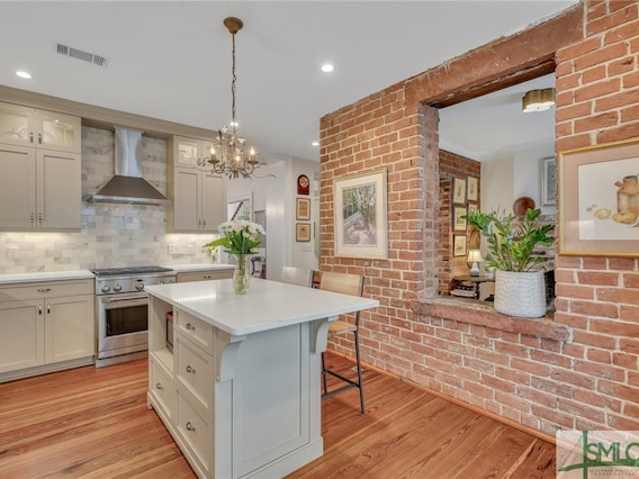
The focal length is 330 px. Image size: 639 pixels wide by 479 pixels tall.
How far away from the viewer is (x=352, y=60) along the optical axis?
2536 mm

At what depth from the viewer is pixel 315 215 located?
6.33 m

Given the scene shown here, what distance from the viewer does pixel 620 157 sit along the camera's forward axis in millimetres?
1797

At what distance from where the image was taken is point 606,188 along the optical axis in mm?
1855

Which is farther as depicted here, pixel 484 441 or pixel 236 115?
pixel 236 115

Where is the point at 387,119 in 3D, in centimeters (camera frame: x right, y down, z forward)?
(60, -106, 299)

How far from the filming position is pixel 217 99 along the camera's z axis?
3238 millimetres

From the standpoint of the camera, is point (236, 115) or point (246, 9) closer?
point (246, 9)

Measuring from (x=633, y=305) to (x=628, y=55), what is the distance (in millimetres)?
1299

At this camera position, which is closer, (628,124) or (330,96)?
(628,124)

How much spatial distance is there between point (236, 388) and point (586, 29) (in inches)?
106

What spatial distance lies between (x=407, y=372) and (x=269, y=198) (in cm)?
390

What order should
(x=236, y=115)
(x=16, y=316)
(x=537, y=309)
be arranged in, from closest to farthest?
(x=537, y=309) → (x=16, y=316) → (x=236, y=115)

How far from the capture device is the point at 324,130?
366 cm

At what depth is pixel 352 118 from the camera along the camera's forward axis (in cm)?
332

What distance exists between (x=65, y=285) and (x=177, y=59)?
7.52 feet

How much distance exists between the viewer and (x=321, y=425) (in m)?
2.11

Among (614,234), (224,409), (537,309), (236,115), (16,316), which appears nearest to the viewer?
(224,409)

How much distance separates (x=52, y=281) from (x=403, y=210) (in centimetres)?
322

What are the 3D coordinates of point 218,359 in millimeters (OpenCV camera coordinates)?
(-456, 540, 1498)

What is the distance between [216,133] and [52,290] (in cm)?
253

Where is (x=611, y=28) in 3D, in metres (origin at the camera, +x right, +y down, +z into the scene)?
(1.57, -1.14, 1.84)

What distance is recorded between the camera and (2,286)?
2.78 m
